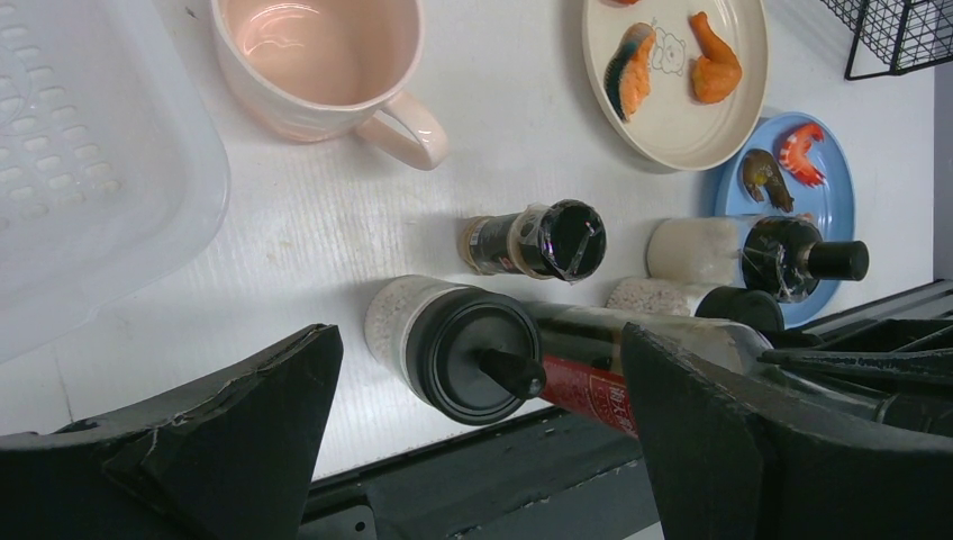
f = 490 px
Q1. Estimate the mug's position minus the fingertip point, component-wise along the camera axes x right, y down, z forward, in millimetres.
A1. [-93, -143, 130]

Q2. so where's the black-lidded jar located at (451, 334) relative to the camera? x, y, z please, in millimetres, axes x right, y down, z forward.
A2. [-14, 26, 212]

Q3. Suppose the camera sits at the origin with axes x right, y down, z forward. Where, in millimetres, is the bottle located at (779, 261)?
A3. [193, -8, 316]

